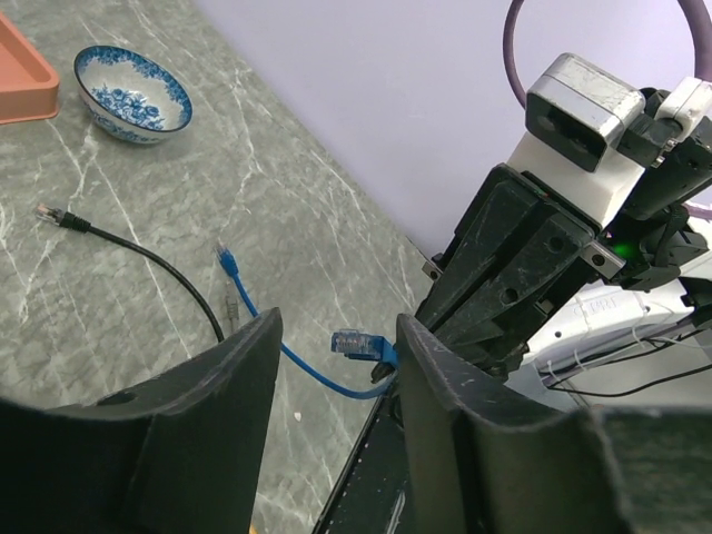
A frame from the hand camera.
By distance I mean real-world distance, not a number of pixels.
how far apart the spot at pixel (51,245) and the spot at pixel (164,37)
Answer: 41.2 centimeters
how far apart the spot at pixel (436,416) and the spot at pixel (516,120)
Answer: 69.1 centimeters
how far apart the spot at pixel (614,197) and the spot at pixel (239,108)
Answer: 58.9 centimeters
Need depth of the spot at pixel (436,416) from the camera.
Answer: 7.8 centimeters
